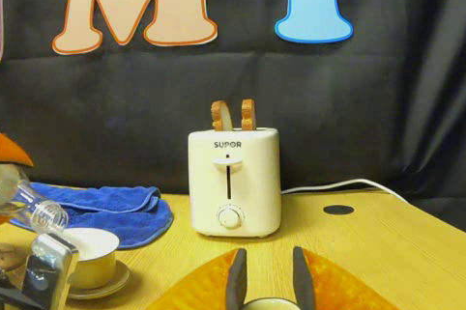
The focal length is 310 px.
Measured across, the white toaster at (231, 155) comes to 13 centimeters.
The photo places the white toaster at (231, 155) at a depth of 42 centimeters.
